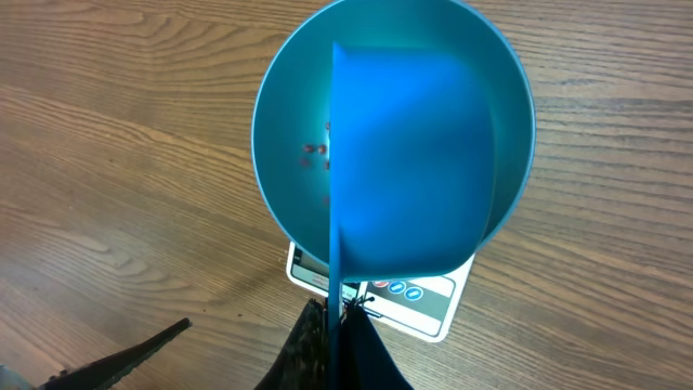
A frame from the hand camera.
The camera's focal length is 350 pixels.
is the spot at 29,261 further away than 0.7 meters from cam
Nope
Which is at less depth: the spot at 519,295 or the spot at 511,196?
The spot at 511,196
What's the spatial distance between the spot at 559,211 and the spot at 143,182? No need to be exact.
0.42 meters
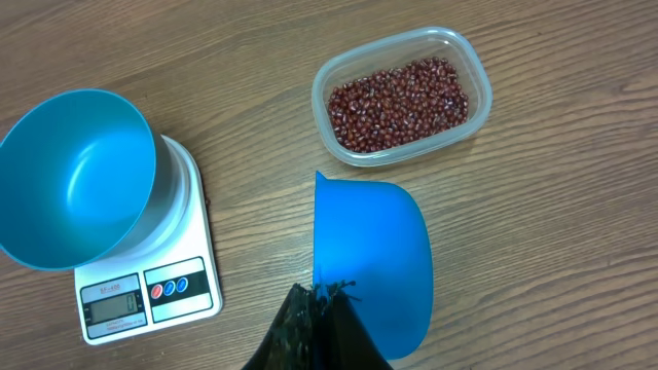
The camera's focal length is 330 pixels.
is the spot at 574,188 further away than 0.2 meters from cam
Yep
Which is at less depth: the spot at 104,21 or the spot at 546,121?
The spot at 546,121
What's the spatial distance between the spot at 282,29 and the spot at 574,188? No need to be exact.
0.38 meters
